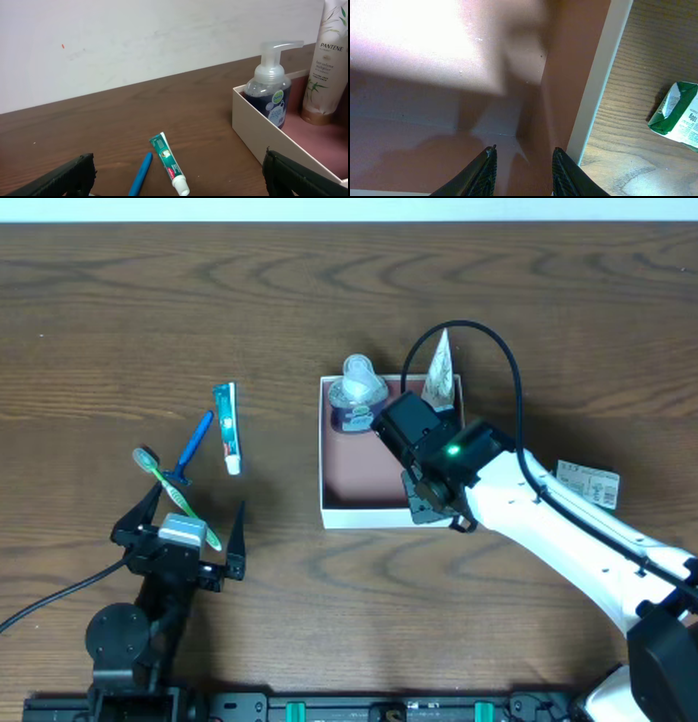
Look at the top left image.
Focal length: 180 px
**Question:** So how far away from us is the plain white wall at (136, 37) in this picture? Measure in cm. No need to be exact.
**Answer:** 55 cm

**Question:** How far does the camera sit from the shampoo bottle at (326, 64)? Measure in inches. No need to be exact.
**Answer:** 11 in

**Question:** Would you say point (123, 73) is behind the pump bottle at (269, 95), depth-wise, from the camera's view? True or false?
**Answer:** True

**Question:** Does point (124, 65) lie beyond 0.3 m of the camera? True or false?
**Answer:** True

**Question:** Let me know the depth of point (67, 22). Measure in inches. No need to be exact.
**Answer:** 19 in

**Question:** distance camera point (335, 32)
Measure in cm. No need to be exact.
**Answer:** 26 cm

